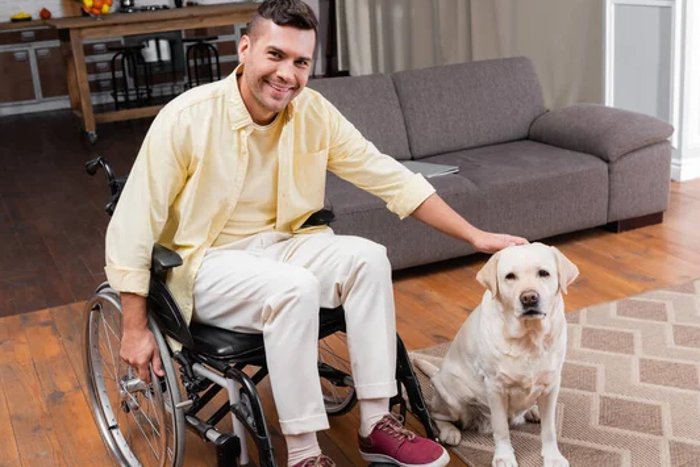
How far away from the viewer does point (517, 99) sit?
385cm

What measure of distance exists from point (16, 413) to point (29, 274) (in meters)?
1.29

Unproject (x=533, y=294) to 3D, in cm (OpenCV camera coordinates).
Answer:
(37, 12, 181)

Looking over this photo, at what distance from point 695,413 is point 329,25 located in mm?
6842

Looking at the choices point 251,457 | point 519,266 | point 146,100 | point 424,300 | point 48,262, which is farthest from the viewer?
point 146,100

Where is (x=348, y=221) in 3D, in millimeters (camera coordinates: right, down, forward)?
(-7, -41, 3149)

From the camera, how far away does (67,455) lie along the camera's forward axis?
2271mm

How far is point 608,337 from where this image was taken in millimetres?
2706

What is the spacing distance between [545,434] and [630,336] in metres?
0.81

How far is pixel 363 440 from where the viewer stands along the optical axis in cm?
195

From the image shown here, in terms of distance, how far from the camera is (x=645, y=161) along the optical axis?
11.7ft

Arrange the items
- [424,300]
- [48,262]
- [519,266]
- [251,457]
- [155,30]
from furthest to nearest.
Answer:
[155,30] > [48,262] > [424,300] > [251,457] > [519,266]

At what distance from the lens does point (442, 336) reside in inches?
111

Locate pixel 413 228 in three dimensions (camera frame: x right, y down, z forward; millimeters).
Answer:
(228, -19, 3225)

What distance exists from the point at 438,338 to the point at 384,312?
3.09 ft

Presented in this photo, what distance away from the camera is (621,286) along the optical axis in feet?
10.2

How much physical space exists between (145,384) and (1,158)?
181 inches

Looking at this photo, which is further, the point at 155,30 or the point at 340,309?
the point at 155,30

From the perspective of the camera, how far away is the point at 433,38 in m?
6.74

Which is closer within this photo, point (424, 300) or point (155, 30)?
point (424, 300)

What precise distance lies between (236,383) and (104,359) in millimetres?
1087

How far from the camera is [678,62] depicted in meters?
4.18

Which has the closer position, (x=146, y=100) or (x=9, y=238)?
(x=9, y=238)
